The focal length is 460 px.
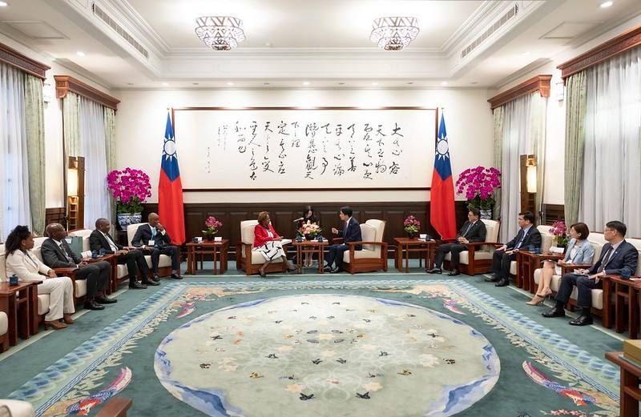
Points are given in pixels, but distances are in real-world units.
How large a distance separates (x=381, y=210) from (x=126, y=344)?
21.3 feet

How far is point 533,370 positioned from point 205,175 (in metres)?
7.70

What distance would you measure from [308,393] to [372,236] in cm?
549

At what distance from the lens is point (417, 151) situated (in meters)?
9.98

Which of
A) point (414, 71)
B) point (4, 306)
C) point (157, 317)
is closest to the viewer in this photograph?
point (4, 306)

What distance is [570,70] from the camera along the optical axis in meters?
7.03

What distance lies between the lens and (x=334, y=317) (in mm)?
5480

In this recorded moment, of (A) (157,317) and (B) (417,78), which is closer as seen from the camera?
(A) (157,317)

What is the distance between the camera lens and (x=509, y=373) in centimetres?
378

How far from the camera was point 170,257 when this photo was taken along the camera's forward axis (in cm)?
812

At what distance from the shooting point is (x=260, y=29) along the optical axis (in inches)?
307

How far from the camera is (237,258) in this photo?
9.02 metres

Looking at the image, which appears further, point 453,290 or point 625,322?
point 453,290

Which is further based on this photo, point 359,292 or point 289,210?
point 289,210

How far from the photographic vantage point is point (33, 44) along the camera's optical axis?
675 cm

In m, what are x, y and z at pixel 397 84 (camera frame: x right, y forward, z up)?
(1.64, 9.66, 2.64)

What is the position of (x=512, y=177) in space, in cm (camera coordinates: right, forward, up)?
(381, 904, 62)

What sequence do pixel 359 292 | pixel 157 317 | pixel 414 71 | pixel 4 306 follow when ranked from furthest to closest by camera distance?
1. pixel 414 71
2. pixel 359 292
3. pixel 157 317
4. pixel 4 306

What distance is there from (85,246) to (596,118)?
776 cm

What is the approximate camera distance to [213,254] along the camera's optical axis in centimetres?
945

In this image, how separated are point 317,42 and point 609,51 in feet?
15.6

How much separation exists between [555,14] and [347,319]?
4729 mm

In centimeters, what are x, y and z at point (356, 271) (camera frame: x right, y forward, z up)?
(68, 845, -118)
